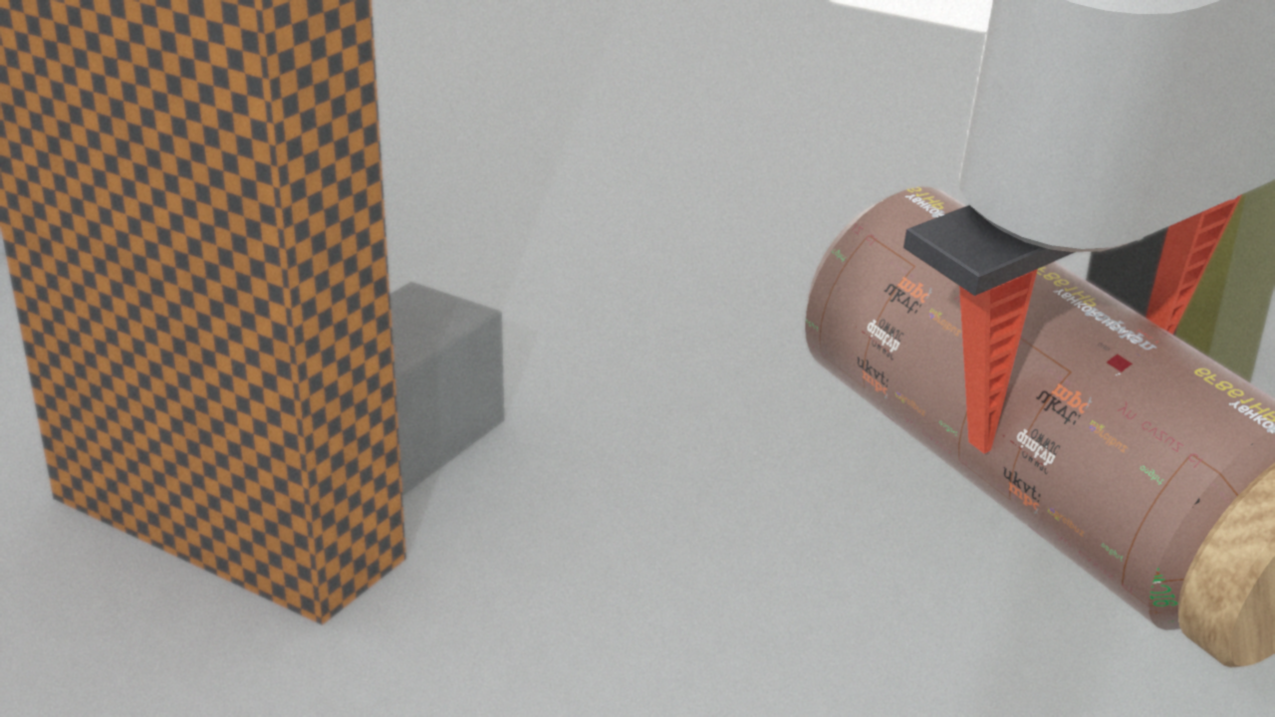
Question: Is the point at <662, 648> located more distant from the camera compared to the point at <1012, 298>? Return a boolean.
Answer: true

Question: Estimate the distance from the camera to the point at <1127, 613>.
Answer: 7.1 ft

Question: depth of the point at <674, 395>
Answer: 8.7 ft

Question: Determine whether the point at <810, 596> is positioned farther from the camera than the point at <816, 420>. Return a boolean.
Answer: false

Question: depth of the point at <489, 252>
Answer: 10.2 ft

